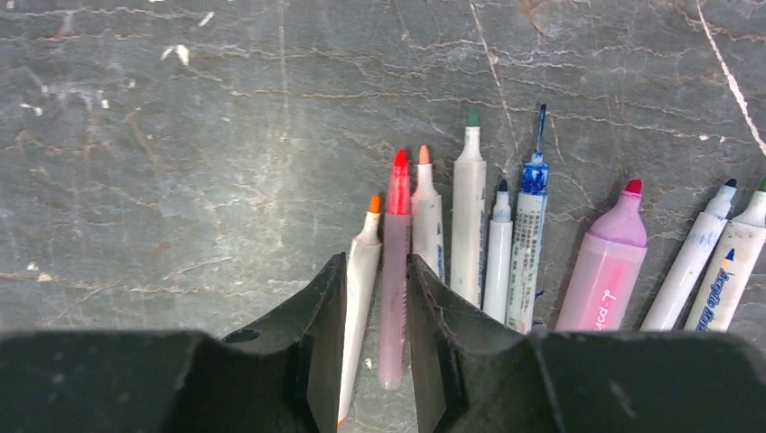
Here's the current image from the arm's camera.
How far does the red-ended pen seen at (397,218) sit from the gripper fingertips, in cm? A rough figure will do. Digits only.
=> 2
How far does the slim white pen seen at (708,225) sit from the gripper fingertips, in cm? A rough figure will do. Digits only.
=> 13
